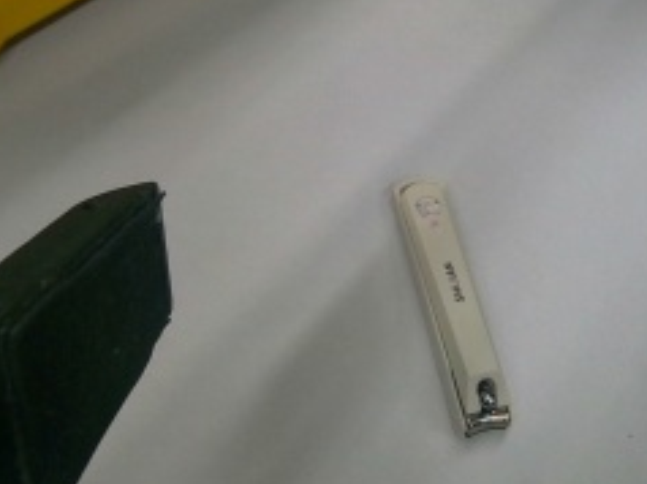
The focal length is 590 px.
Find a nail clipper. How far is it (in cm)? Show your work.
Position in the image: (452, 308)
Edge pixels: (414, 181), (488, 431)
Apparent span = √((488 - 414)² + (431 - 181)²) = 261 px
Physical span ≈ 6.9 cm
Depth = focal length · physical span / apparent span = 590 · 6.9 / 261 = 15.6 cm
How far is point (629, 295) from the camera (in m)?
0.165
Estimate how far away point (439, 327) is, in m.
0.148
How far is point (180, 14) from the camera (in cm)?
21.4
